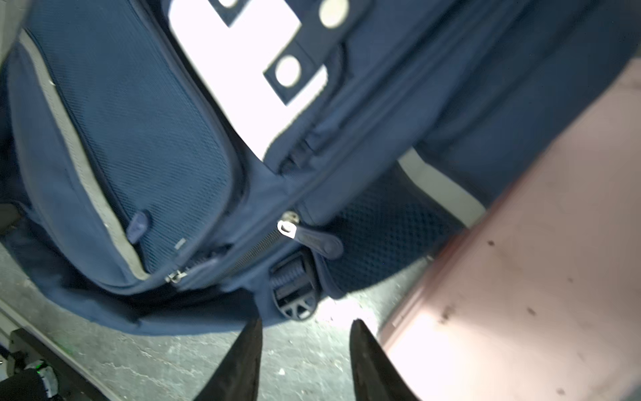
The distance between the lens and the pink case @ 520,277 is 11.4 cm.
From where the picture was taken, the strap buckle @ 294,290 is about 13.2 cm away.
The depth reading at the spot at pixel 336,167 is 11.6 cm.
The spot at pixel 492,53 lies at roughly 9.7 cm from the camera.
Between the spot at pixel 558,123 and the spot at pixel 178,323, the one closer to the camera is the spot at pixel 558,123.
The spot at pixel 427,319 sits 12.9 cm from the camera.
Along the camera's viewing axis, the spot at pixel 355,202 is 12.2 cm out.
